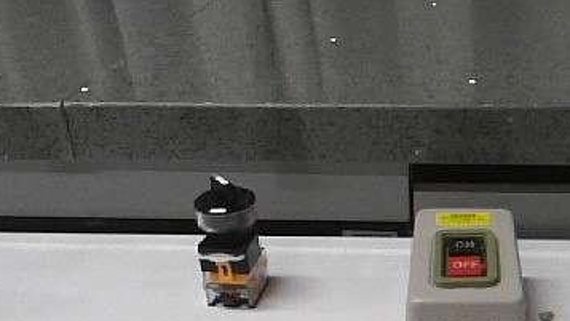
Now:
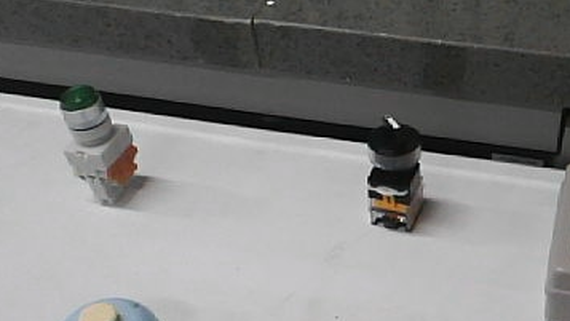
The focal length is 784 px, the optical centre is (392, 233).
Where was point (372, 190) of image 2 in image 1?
[205, 260]
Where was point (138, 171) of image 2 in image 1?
out of view
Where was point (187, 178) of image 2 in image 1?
out of view
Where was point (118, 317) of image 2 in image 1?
out of view
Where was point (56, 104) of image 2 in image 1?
out of view
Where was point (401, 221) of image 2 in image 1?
[242, 296]
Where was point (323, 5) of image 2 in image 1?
[143, 88]
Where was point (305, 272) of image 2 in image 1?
out of view
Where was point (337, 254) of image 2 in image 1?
out of view
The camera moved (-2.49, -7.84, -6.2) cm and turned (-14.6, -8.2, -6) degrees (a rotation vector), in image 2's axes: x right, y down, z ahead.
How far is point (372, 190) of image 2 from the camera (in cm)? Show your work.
Same point in image 1: (205, 260)
Lens distortion: small
With the camera's turn undone = (205, 260) rotated by (14.6, 8.2, 6) degrees = (326, 45)
Shift in y = 45 - 190 = -145 px
Pixels from centre = 45 - 233 = -188 px
Depth = (focal length * move down - pixels from centre * move ahead) / shift = (784 * (-7.84) - (-188) * (-6.2)) / (-145) = (-6146.56 - 1165.6) / (-145) = -7312.16 / (-145) = 50.4 cm
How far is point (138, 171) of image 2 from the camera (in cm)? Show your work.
Same point in image 1: out of view, so can't triangulate
Depth by eye ~ 57.6 cm
